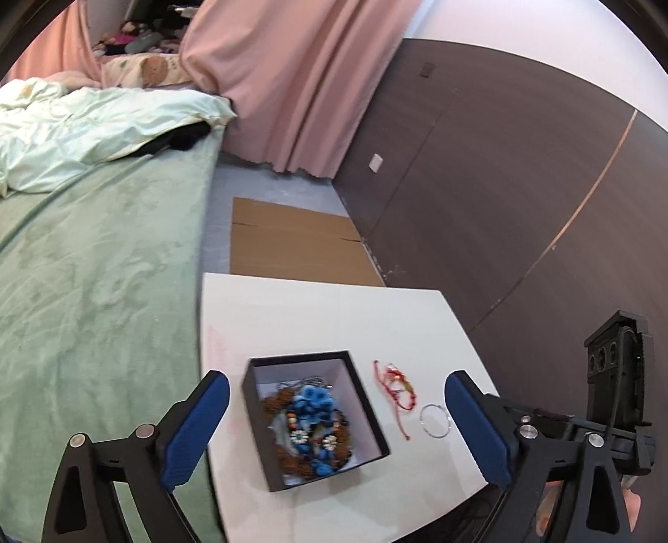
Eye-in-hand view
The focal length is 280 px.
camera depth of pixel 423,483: 23.4 centimeters
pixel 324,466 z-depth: 18.6 centimeters
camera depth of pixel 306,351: 32.1 centimeters
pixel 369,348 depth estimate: 36.4 centimeters
